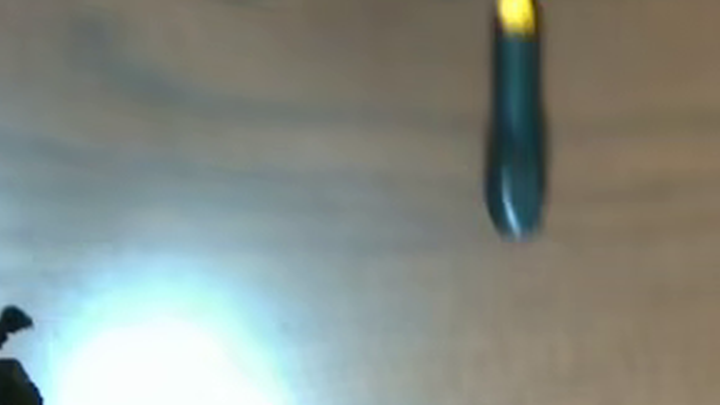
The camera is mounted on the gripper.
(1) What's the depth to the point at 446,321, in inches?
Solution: 12.5
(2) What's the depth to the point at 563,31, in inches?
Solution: 11.4
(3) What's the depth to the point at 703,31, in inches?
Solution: 11.5
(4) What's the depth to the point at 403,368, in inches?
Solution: 12.7
